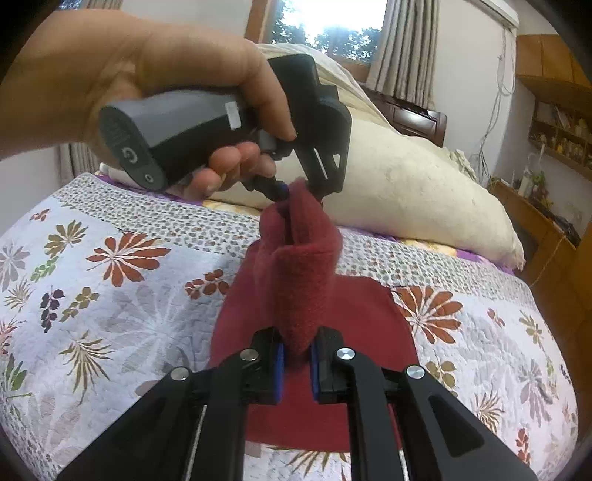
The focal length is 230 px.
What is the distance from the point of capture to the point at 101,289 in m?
0.282

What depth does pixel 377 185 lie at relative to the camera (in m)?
0.506

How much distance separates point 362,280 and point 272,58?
399mm

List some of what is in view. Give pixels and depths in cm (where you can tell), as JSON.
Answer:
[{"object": "dark red fleece cloth", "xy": [296, 274]}, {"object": "long cream bolster pillow", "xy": [407, 185], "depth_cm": 50.2}, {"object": "floral quilt", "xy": [111, 296], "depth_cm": 28.4}]

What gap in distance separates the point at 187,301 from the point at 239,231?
0.706ft

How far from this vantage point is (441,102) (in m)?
1.251

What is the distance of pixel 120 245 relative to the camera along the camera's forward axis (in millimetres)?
375

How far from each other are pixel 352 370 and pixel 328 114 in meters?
0.153

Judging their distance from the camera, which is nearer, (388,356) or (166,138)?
(166,138)

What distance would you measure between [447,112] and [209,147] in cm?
208.6

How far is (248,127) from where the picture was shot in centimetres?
10.3

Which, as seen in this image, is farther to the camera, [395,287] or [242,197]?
[242,197]

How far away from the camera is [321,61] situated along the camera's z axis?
605mm

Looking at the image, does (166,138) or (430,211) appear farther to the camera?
(430,211)

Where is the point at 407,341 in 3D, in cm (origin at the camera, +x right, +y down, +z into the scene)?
(17.3, 13.8, 30.2)

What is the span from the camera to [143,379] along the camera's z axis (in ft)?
0.673

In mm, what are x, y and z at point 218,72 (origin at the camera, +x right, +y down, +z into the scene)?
(-32, -74, 68)

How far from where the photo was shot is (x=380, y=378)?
0.064 meters
